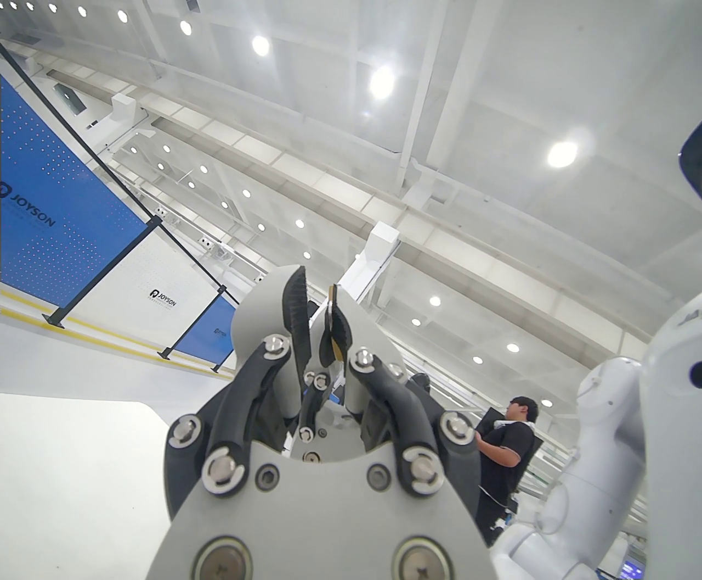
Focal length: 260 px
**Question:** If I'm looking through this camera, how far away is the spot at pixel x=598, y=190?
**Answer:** The camera is 307 cm from the spot at pixel x=598, y=190.

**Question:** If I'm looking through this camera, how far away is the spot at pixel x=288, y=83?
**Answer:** The camera is 471 cm from the spot at pixel x=288, y=83.

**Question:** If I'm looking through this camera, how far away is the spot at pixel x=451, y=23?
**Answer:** The camera is 244 cm from the spot at pixel x=451, y=23.

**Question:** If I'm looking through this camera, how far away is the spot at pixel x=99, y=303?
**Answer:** The camera is 203 cm from the spot at pixel x=99, y=303.

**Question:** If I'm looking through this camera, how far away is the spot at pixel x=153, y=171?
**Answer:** The camera is 752 cm from the spot at pixel x=153, y=171.

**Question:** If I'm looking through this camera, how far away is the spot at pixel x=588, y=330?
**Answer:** The camera is 390 cm from the spot at pixel x=588, y=330.

